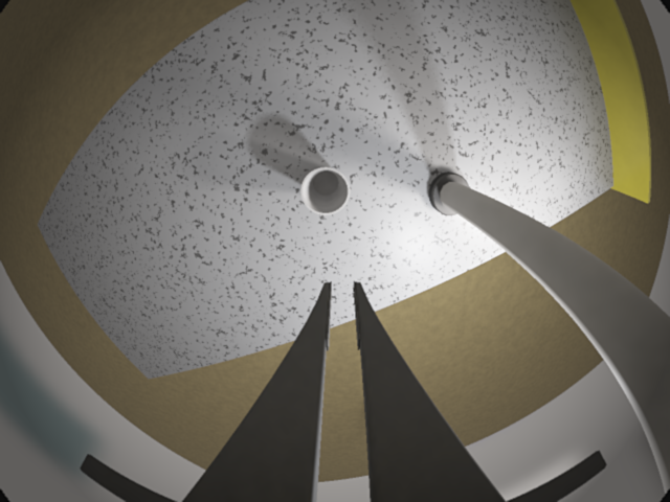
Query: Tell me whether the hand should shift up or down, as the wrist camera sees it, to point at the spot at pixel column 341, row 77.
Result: Up
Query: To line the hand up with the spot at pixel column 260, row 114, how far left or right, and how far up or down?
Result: Left: 6 inches, up: 5 inches
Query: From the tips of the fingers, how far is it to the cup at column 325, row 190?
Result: ~15 inches
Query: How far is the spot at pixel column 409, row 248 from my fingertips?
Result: ~18 inches
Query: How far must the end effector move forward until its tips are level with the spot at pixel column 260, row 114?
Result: ~15 inches
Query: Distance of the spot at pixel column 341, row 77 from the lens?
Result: ~15 inches
